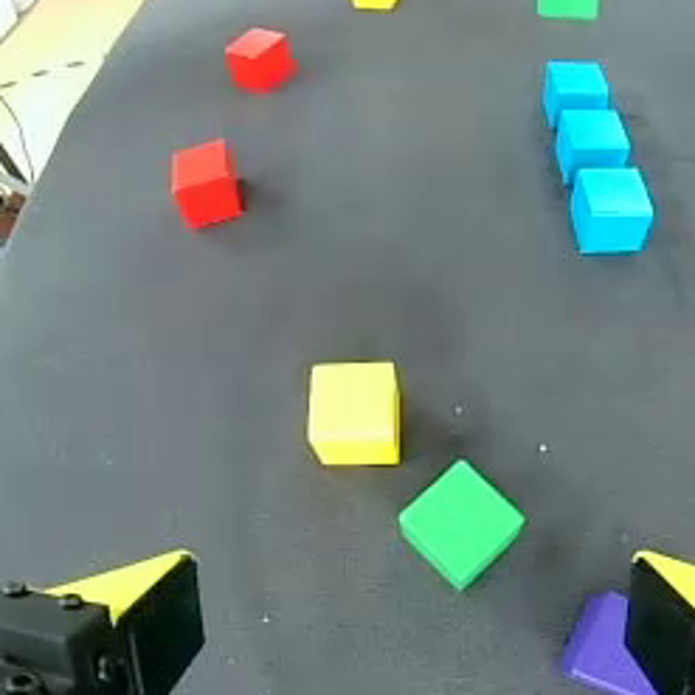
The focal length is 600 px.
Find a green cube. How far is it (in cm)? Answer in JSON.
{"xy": [462, 527], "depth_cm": 18.6}
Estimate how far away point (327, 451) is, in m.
0.21
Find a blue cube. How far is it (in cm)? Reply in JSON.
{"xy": [614, 212], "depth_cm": 25.0}
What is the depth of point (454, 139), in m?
0.32
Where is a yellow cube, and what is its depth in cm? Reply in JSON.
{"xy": [350, 395], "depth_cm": 21.0}
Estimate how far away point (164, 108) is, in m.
0.35
